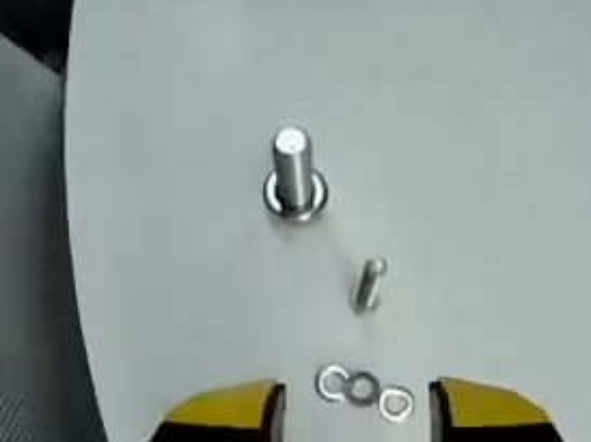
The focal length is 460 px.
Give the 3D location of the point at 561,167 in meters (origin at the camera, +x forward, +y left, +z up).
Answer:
(0.275, -0.184, 0.035)

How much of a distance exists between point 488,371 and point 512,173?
132 mm

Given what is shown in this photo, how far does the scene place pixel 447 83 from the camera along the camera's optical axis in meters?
0.312

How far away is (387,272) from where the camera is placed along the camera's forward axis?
0.250m

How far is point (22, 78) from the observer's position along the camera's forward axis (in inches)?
11.67

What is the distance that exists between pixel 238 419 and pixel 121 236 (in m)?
0.202

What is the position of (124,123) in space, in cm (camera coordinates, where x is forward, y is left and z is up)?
(30.8, 12.5, 6.8)

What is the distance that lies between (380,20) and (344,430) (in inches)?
12.11

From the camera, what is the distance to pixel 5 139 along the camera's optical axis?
10.65 inches

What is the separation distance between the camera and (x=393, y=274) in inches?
9.82

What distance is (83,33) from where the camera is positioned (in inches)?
14.25

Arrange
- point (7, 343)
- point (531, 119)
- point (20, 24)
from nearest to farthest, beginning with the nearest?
point (7, 343)
point (531, 119)
point (20, 24)

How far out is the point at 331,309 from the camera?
0.243 metres

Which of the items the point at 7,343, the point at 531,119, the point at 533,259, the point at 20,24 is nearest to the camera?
the point at 7,343

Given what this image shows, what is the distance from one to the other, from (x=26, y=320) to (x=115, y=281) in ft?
0.217

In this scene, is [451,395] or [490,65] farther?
[490,65]

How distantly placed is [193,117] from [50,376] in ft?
0.648

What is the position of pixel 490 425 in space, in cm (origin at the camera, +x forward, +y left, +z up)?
(8.2, -3.9, -4.4)

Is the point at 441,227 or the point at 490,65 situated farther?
the point at 490,65

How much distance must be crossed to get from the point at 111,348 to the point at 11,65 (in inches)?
8.90

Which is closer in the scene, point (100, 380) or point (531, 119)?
point (100, 380)

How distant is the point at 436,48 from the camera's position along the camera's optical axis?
33.0 centimetres

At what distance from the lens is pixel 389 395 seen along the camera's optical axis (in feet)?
0.720
